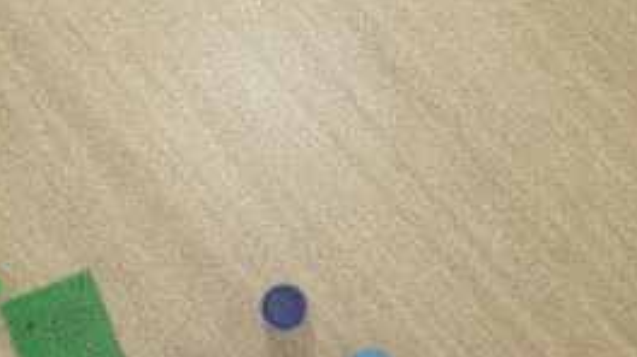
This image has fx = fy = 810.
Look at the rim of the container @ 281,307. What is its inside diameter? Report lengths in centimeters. 3.9 centimeters
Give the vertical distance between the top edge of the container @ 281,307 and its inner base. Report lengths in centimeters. 6.5 centimeters
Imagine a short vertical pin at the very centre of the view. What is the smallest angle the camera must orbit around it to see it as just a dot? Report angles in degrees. 8 deg
